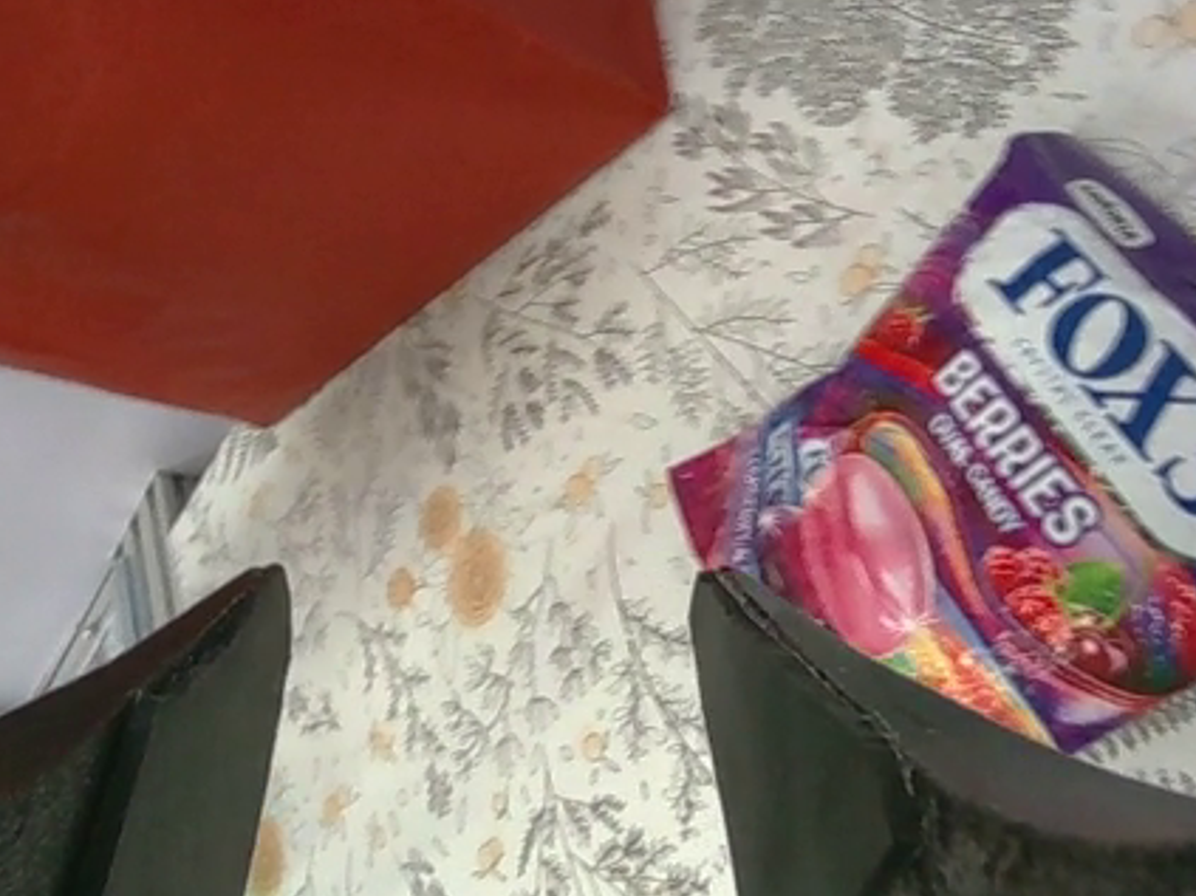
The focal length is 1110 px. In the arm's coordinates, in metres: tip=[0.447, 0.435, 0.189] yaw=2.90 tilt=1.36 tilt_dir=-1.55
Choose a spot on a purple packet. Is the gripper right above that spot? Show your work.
Purple packet: pixel (1081, 473)
Spot straight below the gripper: (1034, 695)
Gap right in the picture ~ 0.021 m
Gap up in the picture ~ 0.045 m
Picture right, in the arm's axes = (cos(yaw), sin(yaw)) = (cos(2.90), sin(2.90)) = (-0.971, 0.239)
Picture up, in the arm's axes = (-sin(yaw), cos(yaw)) = (-0.239, -0.971)
Move = gap right * picture right + gap up * picture up = 0.021 * (-0.971, 0.239) + 0.045 * (-0.239, -0.971) = (-0.031, -0.039) m
Goal = tip + move = (0.447, 0.435) + (-0.031, -0.039) = (0.416, 0.396) m
Distance to move = sqrt((-0.031)**2 + (-0.039)**2) = 0.050 m
Lined up (within 0.02 m)? 0.050 >= 0.02, so no
